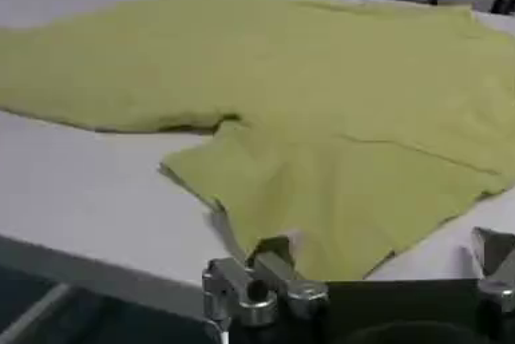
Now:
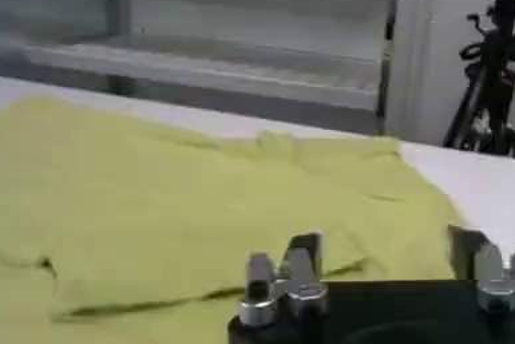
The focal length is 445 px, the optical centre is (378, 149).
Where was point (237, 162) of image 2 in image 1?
[363, 19]
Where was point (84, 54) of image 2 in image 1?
out of view
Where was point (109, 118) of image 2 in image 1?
out of view
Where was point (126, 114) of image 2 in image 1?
out of view
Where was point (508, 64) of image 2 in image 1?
out of view
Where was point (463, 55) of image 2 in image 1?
out of view
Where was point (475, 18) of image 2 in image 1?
out of view
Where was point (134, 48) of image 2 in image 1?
out of view
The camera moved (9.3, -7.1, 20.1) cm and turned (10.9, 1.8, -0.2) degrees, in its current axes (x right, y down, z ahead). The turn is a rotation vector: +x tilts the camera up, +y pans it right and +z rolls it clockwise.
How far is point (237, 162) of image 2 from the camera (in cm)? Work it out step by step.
In image 1: (363, 19)
Lens distortion: small
Corrected for the turn = (363, 19) rotated by (-10.9, -1.8, 0.2) degrees = (350, 107)
Disparity in x = 350 - 237 = 113 px
Pixels from centre = 350 - 378 = -28 px
Depth = (focal length * move right - pixels from centre * move ahead) / disparity = (445 * 9.3 - (-28) * 20.1) / 113 = (4138.5 - (-562.8)) / 113 = 4701.3 / 113 = 41.6 cm
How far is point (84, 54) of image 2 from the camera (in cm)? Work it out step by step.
In image 1: out of view, so can't triangulate
Estimated depth: about 109.3 cm
